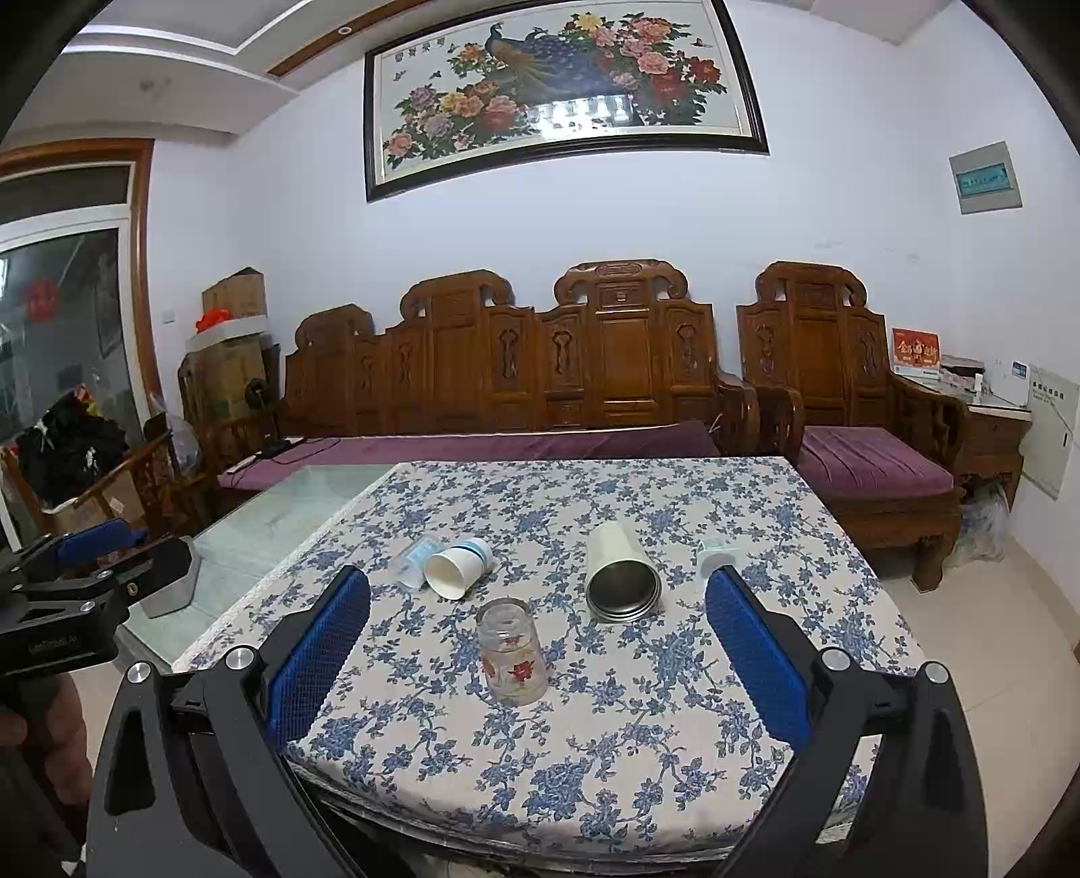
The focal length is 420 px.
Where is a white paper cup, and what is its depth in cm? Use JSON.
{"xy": [457, 569], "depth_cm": 52.3}
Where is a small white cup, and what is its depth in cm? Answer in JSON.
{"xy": [717, 552], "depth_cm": 48.8}
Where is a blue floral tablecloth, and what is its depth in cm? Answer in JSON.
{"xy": [608, 743], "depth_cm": 31.3}
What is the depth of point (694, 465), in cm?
89.1
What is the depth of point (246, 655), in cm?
6.5
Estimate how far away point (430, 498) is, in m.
0.868
